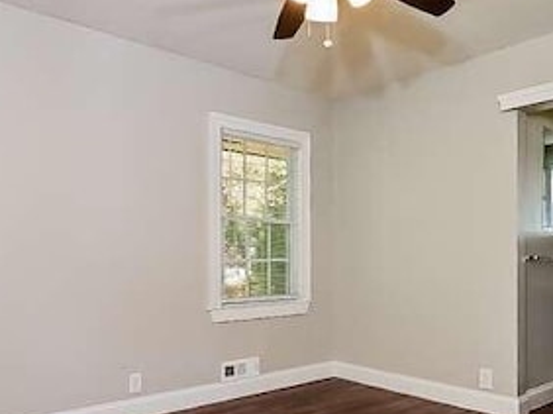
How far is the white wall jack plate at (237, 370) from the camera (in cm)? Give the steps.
Edges: (220, 372), (259, 365)
Real size: about 31.5 cm
Size in the image = sqrt((259 - 220)^2 + (372 - 365)^2) = 40 px
Focal length: about 550 px
Depth = focal length * real size / size in the image = 550 * 31.5 / 40 = 433.1 cm
